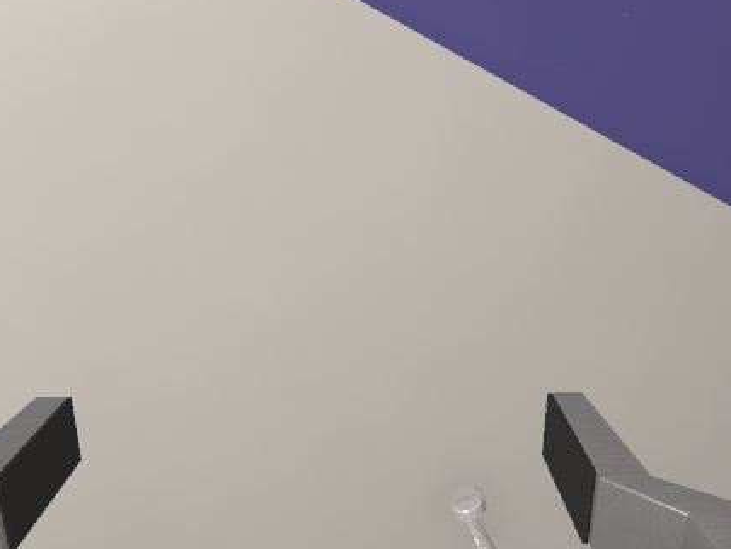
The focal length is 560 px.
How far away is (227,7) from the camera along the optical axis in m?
0.20

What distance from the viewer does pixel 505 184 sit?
22.3cm

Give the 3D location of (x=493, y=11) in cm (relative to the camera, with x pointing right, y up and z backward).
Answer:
(4.9, 9.9, -20.2)

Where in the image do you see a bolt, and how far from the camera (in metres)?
(471, 512), 0.260 metres

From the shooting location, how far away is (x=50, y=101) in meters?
0.21

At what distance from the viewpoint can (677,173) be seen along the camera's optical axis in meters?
0.23

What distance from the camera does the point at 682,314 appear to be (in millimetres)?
245

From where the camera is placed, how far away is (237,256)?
0.23 m

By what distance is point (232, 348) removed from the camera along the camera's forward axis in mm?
246

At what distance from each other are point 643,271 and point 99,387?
239 millimetres

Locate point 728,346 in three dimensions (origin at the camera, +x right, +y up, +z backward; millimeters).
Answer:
(163, -32, -251)

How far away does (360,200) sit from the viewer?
0.735ft
